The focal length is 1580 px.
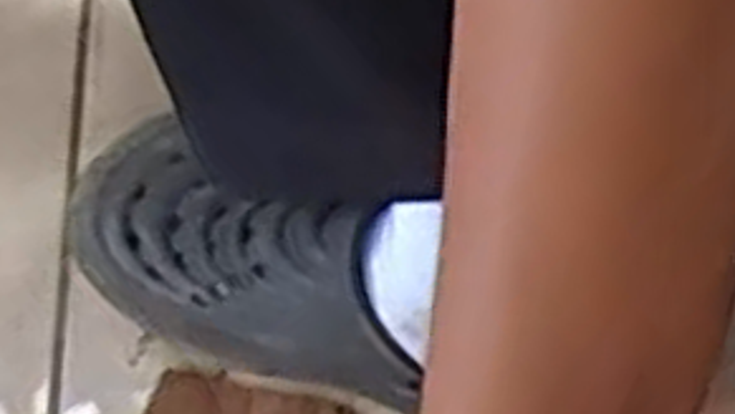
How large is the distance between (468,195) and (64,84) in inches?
17.39

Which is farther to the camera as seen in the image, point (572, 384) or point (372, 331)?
point (372, 331)

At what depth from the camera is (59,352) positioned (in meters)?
0.677

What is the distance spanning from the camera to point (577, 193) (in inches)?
12.77

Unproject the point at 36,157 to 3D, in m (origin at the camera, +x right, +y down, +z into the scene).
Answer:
(-0.147, -0.022, 0.725)

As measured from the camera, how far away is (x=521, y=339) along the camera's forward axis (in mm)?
326

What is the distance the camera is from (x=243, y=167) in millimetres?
601

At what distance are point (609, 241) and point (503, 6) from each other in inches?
2.11

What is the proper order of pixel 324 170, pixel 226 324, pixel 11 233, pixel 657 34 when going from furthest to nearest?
pixel 11 233
pixel 226 324
pixel 324 170
pixel 657 34

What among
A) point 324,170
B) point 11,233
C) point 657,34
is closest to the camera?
point 657,34

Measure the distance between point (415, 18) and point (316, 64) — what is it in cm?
4.7

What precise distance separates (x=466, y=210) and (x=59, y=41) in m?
0.457

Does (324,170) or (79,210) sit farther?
(79,210)

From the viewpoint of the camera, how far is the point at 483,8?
33.4 cm

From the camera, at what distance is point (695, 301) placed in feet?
1.101

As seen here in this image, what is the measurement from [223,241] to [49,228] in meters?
0.113

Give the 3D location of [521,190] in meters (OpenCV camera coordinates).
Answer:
(0.032, -0.003, 0.326)

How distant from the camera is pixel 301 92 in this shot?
53.4 centimetres

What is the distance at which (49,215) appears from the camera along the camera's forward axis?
714mm

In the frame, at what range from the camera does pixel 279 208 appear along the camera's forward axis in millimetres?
610

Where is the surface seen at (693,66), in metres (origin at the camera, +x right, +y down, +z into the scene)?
(0.068, -0.029, 0.325)

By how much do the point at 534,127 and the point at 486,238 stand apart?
0.026 metres

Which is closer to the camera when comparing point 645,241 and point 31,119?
point 645,241
